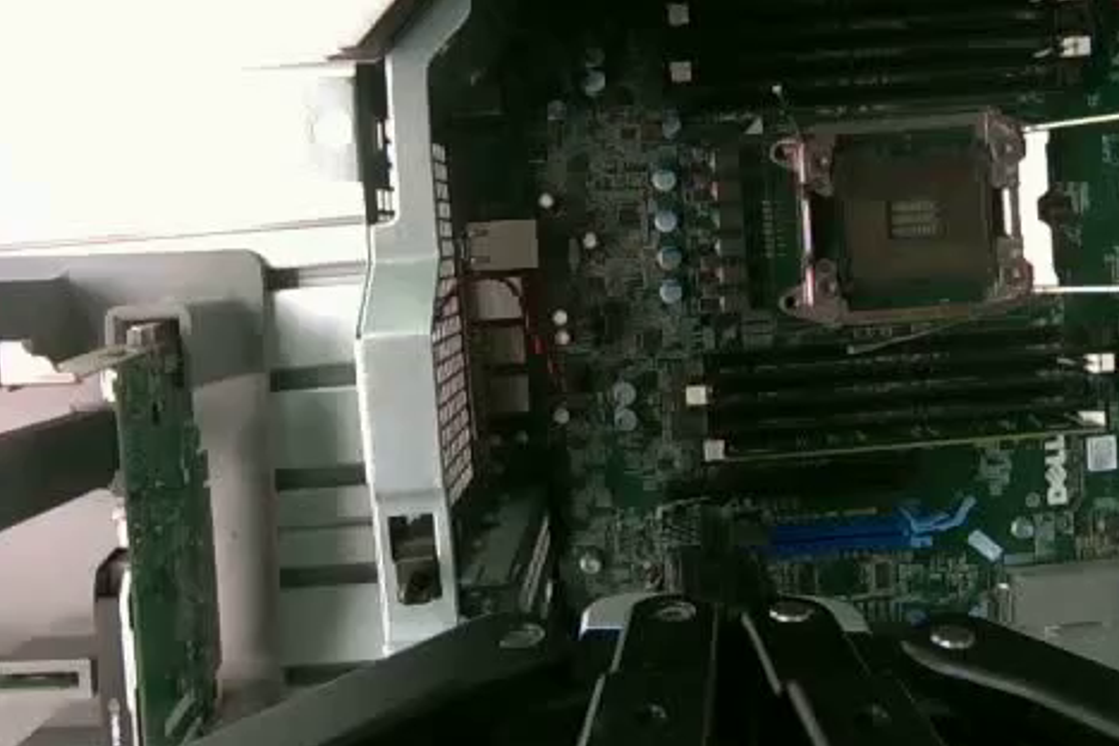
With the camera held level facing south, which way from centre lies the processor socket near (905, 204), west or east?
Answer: west
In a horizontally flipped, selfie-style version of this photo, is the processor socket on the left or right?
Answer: left
